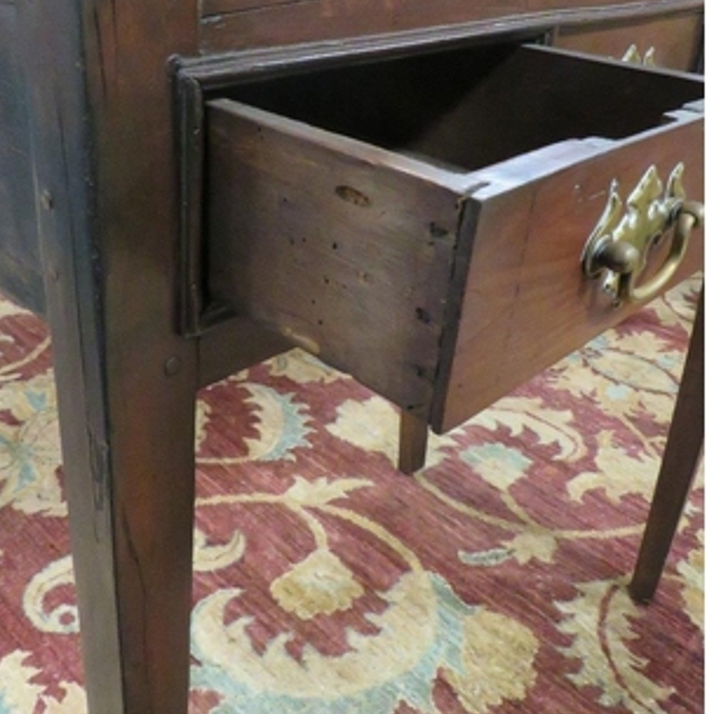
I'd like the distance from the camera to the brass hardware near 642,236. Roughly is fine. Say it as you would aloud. seventy-two centimetres
